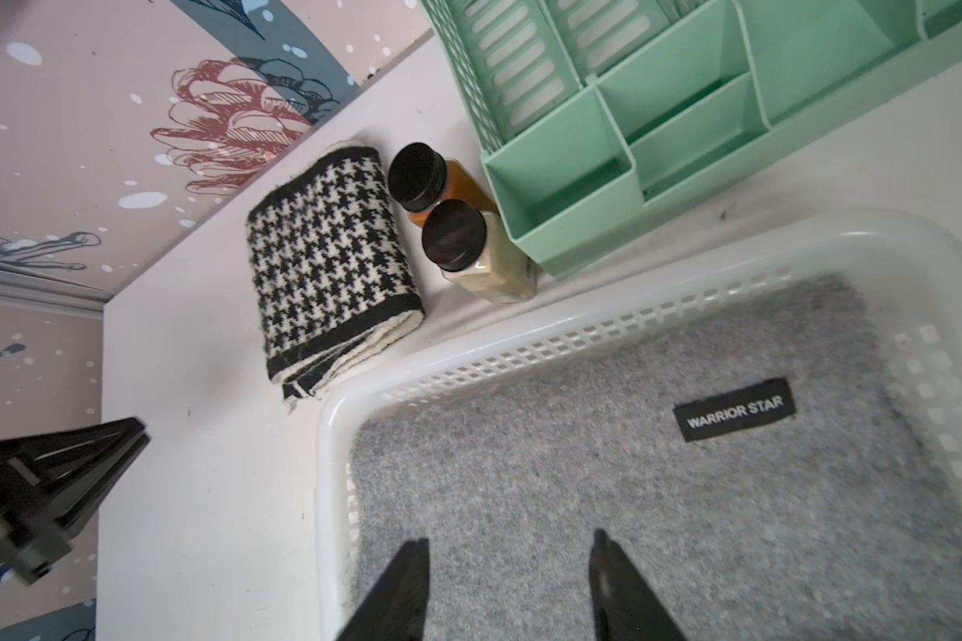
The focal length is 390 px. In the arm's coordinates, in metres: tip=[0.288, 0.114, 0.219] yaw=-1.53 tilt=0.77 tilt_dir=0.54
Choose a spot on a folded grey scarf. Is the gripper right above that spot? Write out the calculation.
Folded grey scarf: at (610, 475)
Spot straight below the gripper: (607, 486)
Offset right in the image ≈ 0.001 m
Offset up in the image ≈ 0.006 m
Image right, in the arm's axes = (cos(yaw), sin(yaw)) = (cos(-1.53), sin(-1.53)) = (0.041, -0.999)
Image up, in the arm's axes = (-sin(yaw), cos(yaw)) = (0.999, 0.041)
Move = offset right × image right + offset up × image up = 0.001 × (0.041, -0.999) + 0.006 × (0.999, 0.041) = (0.006, -0.001) m
New position = tip + move = (0.288, 0.114) + (0.006, -0.001) = (0.294, 0.113) m
Distance to move = √(0.006² + (-0.001)²) = 0.006 m
Lined up (within 0.02 m)? 0.006 < 0.02, so yes
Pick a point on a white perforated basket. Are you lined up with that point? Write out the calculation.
White perforated basket: at (332, 475)
Spot straight below the gripper: (607, 486)
Offset right in the image ≈ -0.179 m
Offset up in the image ≈ -0.003 m
Image right, in the arm's axes = (cos(yaw), sin(yaw)) = (cos(-1.53), sin(-1.53)) = (0.041, -0.999)
Image up, in the arm's axes = (-sin(yaw), cos(yaw)) = (0.999, 0.041)
Move = offset right × image right + offset up × image up = -0.179 × (0.041, -0.999) + (-0.003) × (0.999, 0.041) = (-0.010, 0.179) m
New position = tip + move = (0.288, 0.114) + (-0.010, 0.179) = (0.278, 0.293) m
Distance to move = √((-0.010)² + 0.179²) = 0.179 m
Lined up (within 0.02 m)? 0.179 ≥ 0.02, so no
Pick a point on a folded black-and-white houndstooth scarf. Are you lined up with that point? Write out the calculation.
Folded black-and-white houndstooth scarf: at (332, 258)
Spot straight below the gripper: (607, 486)
Offset right in the image ≈ -0.259 m
Offset up in the image ≈ 0.176 m
Image right, in the arm's axes = (cos(yaw), sin(yaw)) = (cos(-1.53), sin(-1.53)) = (0.041, -0.999)
Image up, in the arm's axes = (-sin(yaw), cos(yaw)) = (0.999, 0.041)
Move = offset right × image right + offset up × image up = -0.259 × (0.041, -0.999) + 0.176 × (0.999, 0.041) = (0.165, 0.266) m
New position = tip + move = (0.288, 0.114) + (0.165, 0.266) = (0.453, 0.380) m
Distance to move = √(0.165² + 0.266²) = 0.313 m
Lined up (within 0.02 m)? 0.313 ≥ 0.02, so no
